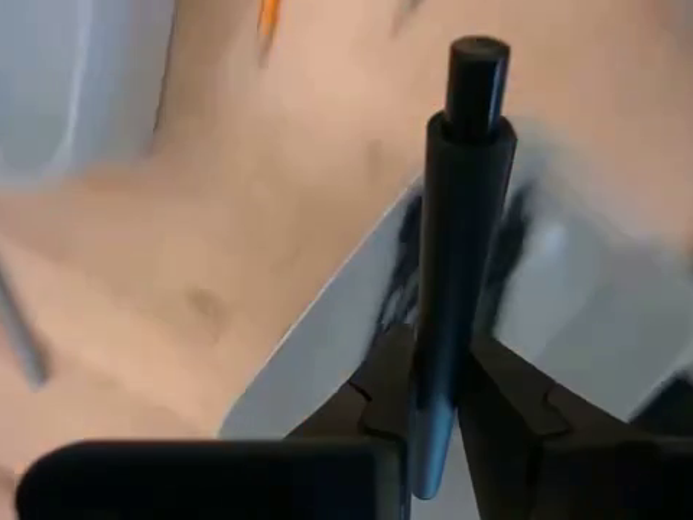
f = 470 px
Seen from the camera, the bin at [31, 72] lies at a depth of 24.8 centimeters.
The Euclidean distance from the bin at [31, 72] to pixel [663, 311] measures 36.7 centimeters.
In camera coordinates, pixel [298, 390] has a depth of 28.6 centimeters.
